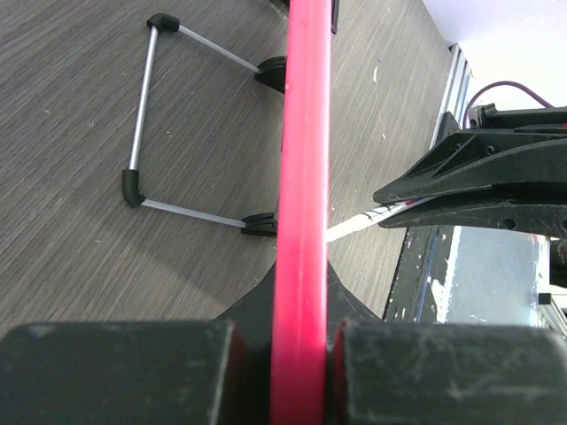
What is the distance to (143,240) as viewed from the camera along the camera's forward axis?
269 mm

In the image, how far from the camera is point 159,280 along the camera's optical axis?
0.271 m

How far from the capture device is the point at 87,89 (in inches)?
10.32

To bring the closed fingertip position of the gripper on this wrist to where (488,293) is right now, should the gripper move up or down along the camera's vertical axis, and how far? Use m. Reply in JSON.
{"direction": "down", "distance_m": 0.124}

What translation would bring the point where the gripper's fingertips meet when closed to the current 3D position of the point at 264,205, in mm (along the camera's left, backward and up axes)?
(23, -198, 25)

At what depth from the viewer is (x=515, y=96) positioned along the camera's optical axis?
796 mm

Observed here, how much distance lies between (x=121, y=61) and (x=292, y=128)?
0.258 metres

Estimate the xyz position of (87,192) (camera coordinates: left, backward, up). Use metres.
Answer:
(0.125, -0.251, 0.013)

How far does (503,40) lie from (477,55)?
54mm

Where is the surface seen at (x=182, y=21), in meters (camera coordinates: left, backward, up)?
(0.083, -0.324, 0.159)

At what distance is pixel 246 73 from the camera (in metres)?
0.361

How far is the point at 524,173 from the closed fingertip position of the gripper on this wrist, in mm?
145

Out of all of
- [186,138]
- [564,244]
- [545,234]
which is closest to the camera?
[545,234]

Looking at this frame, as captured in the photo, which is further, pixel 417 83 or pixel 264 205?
pixel 417 83

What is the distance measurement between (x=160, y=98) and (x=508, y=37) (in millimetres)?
720

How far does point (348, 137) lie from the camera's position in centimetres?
45.3

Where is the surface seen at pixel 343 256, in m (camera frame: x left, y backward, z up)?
(-0.065, -0.407, -0.047)

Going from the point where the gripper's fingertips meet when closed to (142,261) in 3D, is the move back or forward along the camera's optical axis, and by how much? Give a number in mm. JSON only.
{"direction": "forward", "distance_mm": 117}

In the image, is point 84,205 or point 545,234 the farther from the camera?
point 84,205

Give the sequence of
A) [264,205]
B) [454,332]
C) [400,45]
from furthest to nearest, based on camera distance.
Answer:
[400,45]
[264,205]
[454,332]

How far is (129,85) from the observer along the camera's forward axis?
283mm

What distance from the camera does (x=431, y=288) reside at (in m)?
0.515

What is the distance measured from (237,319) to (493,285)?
28.15 inches

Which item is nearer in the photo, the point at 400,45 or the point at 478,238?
the point at 400,45

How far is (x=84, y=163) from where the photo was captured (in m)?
0.253

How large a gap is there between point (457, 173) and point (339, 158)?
214mm

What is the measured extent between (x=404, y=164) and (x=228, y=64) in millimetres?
293
